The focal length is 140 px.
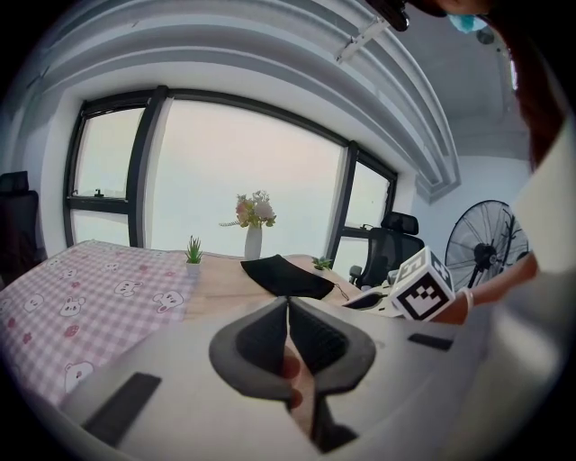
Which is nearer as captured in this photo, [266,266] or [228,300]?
[228,300]

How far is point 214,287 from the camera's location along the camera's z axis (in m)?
0.397

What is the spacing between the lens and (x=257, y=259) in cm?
60.0

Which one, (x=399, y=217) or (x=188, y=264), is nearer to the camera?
(x=188, y=264)

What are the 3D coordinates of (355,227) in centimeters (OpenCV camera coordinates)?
(77.2, -3.3, 145.7)

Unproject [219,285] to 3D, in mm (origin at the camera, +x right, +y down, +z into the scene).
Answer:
(-233, 189, 413)

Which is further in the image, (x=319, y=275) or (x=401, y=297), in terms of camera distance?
(x=319, y=275)

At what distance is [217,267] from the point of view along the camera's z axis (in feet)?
1.707

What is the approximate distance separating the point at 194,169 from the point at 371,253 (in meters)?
1.588

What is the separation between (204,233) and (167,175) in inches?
20.24

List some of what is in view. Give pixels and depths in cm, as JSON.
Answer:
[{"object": "tabletop", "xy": [221, 280], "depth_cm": 44.7}]

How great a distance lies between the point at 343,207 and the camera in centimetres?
124.0

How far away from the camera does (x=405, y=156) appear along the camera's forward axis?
45.02 inches

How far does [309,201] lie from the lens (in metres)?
1.189

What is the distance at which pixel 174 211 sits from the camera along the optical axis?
2.678ft

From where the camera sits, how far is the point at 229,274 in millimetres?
500

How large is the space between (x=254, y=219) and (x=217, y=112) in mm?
949

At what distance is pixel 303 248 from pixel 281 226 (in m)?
0.324
